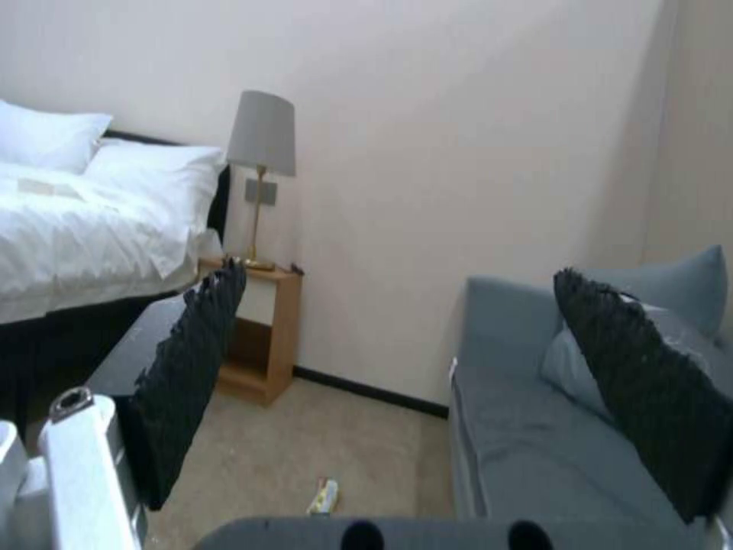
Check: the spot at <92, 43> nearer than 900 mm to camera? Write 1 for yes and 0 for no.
0
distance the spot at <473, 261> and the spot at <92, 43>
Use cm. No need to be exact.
228
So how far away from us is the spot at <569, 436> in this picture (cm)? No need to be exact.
104
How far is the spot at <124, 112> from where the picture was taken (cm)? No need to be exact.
207
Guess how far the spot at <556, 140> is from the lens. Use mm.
1751
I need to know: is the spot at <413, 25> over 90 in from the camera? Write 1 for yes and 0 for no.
0
